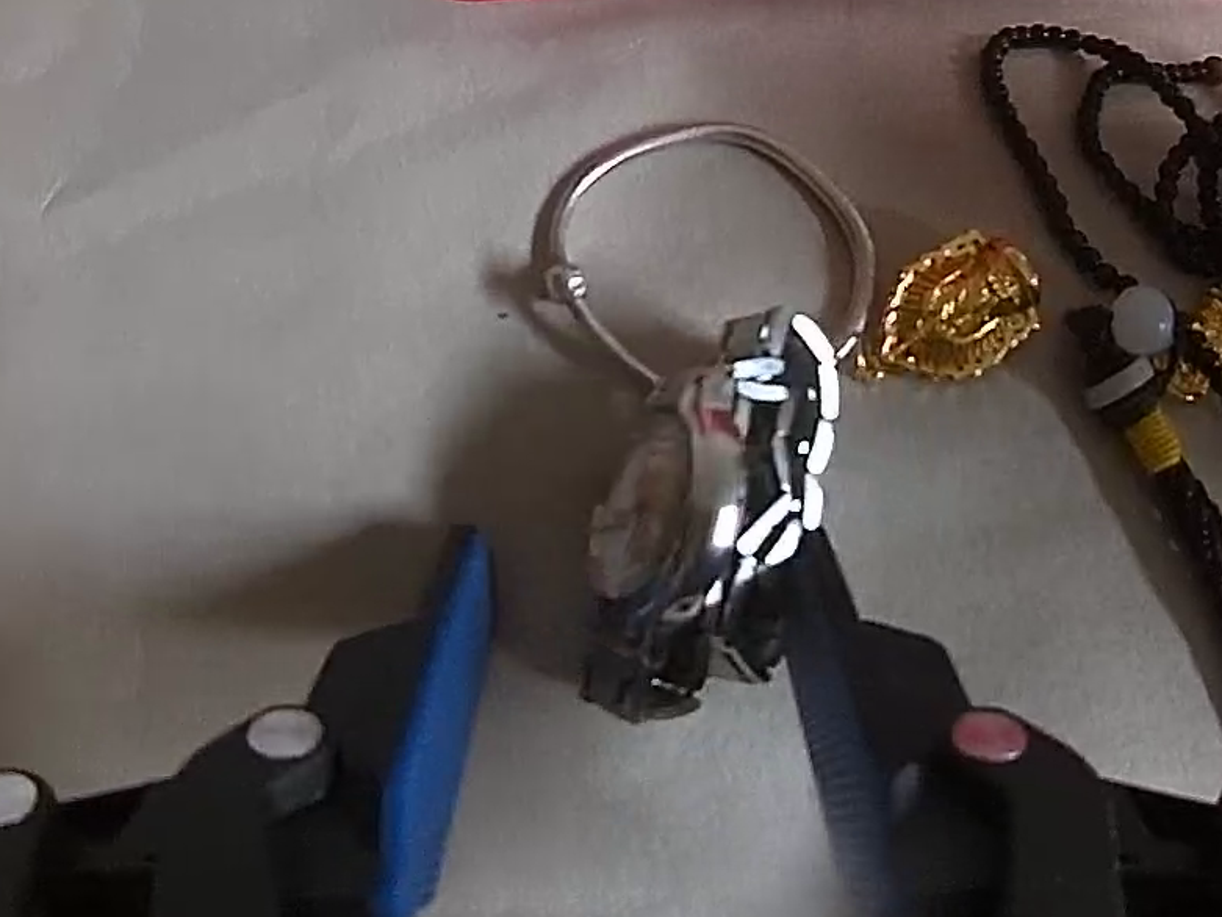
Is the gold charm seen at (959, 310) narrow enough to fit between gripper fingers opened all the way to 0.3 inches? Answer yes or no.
No.
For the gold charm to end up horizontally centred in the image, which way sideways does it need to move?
Left.
